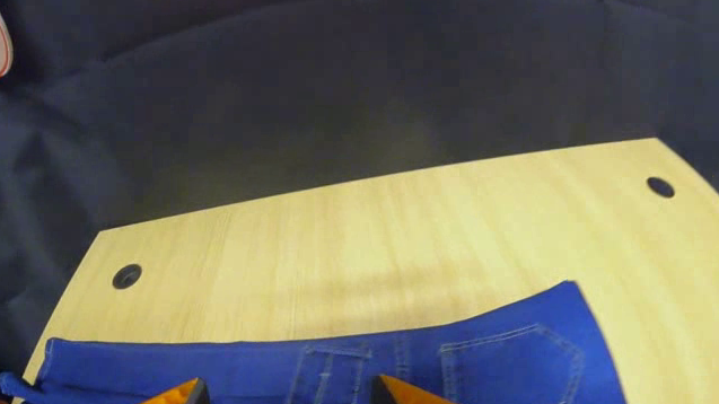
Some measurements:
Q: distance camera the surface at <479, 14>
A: 13.0 in
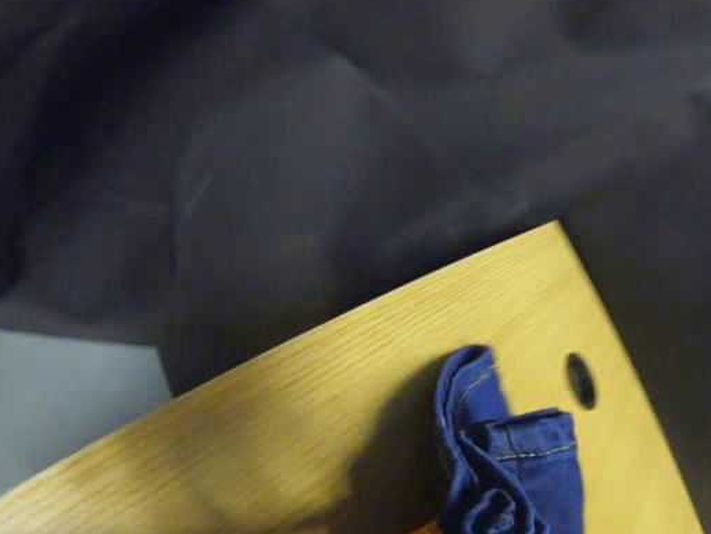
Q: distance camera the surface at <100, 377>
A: 27.6 in
